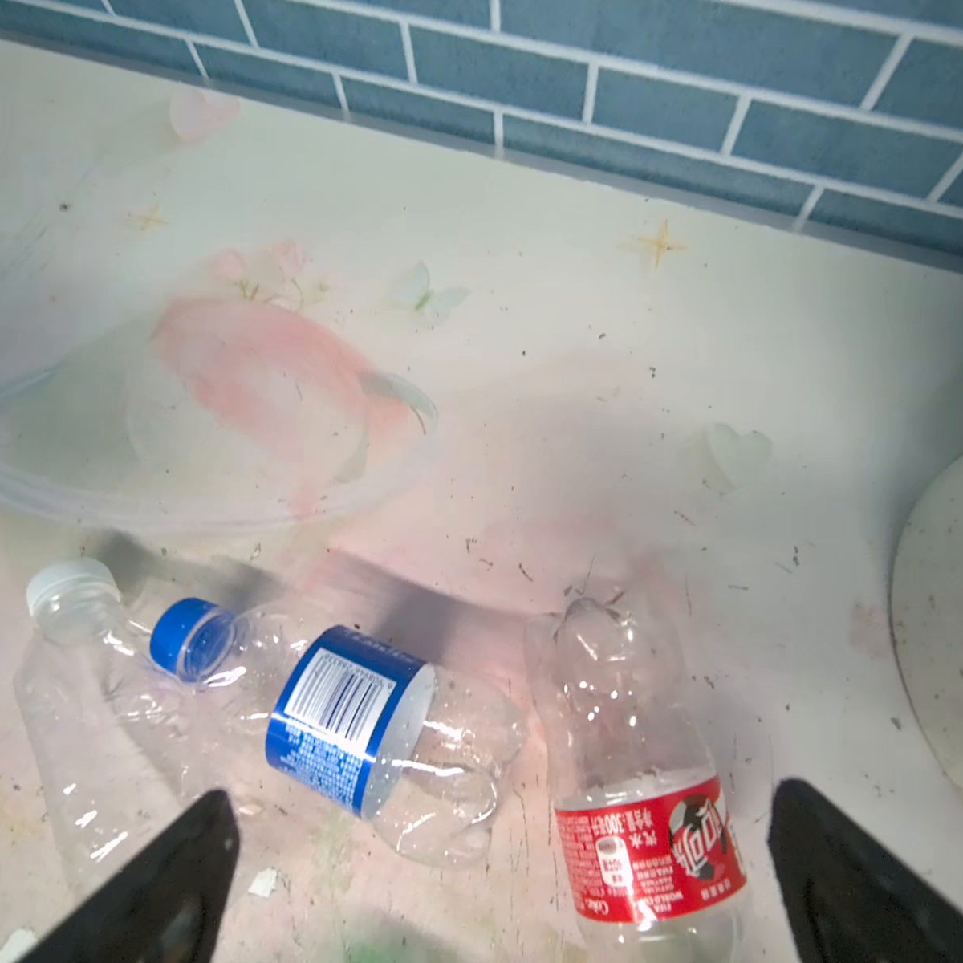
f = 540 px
Input: If the camera panned right, would the red-label bottle at (x=646, y=840)'s distance from the centre of the view grow?
Output: no
Input: If the camera swivels sideways, in which direction, left or right, is the red-label bottle at (x=646, y=840) lost before it is ever centred?
Output: left
Input: Which sideways error, right or left from the camera's view, does the blue-label bottle at (x=357, y=724) have when the gripper is the reference?
Output: left
